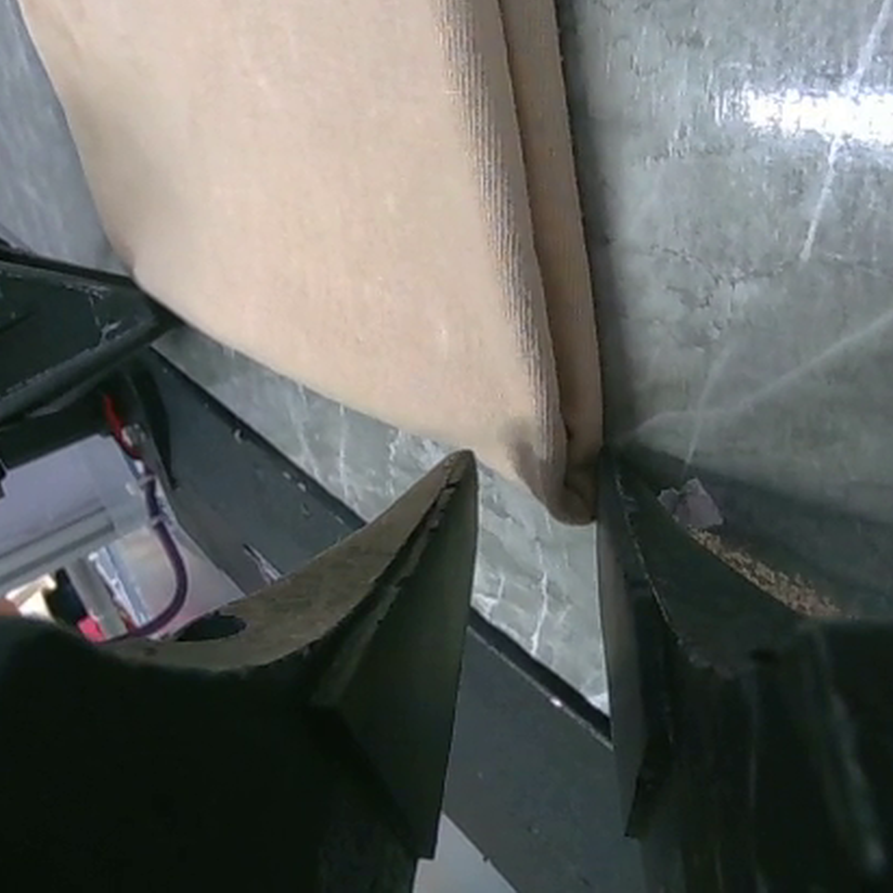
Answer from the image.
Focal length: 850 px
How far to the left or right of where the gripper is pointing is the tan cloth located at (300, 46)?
To be in line with the tan cloth, the fingertips should slide 4.4 cm left.
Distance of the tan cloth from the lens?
The image puts the tan cloth at a depth of 15.4 cm.
